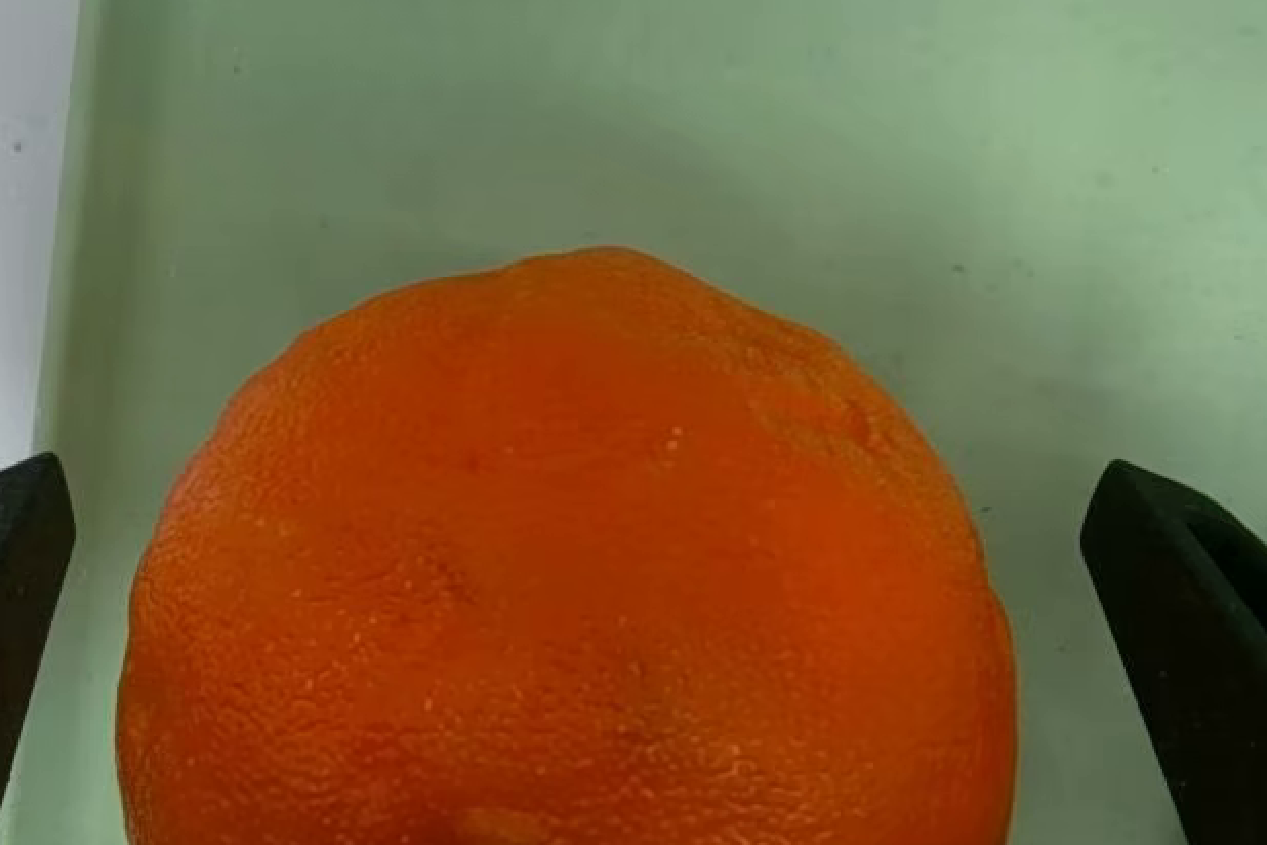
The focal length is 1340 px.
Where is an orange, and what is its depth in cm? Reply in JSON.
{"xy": [564, 722], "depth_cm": 7.9}
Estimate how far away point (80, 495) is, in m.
0.168
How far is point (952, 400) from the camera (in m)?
0.136
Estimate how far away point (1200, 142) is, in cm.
12.4
